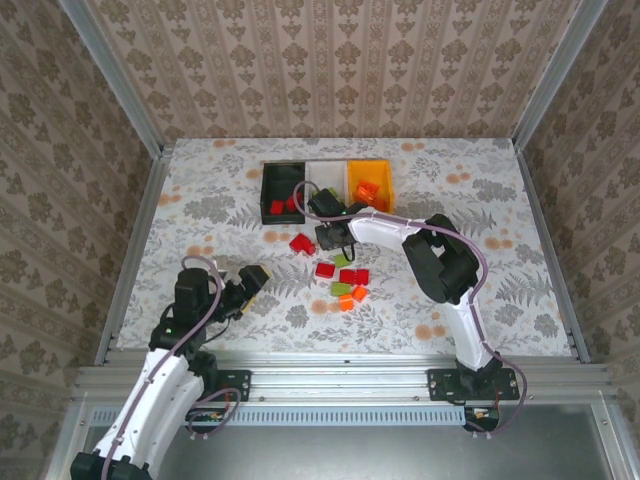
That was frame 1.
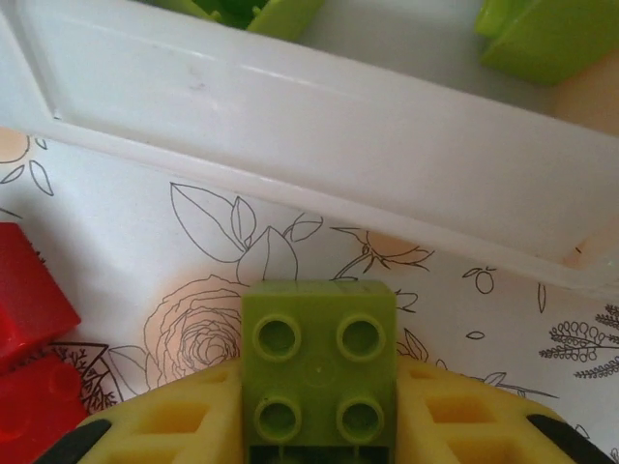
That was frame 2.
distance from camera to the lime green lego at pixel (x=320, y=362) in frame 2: 77 mm
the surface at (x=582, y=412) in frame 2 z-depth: 94 mm
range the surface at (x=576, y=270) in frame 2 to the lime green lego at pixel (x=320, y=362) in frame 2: 49 mm
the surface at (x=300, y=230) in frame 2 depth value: 96 mm
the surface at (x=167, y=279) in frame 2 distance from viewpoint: 97 mm
